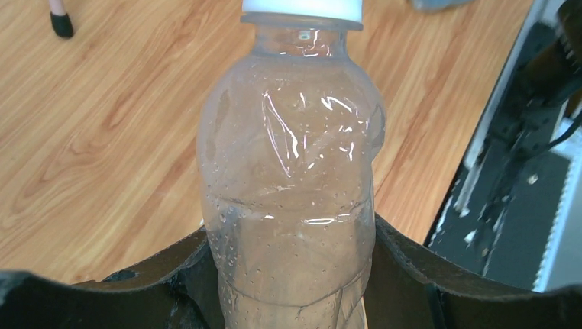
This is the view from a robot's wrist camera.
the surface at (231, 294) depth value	8.7 cm
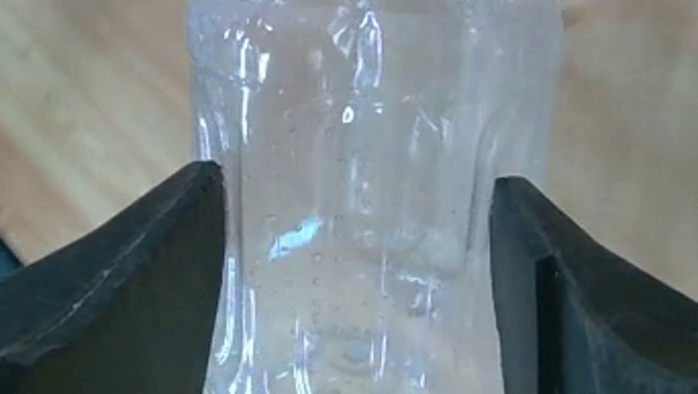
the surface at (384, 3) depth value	12.8 cm
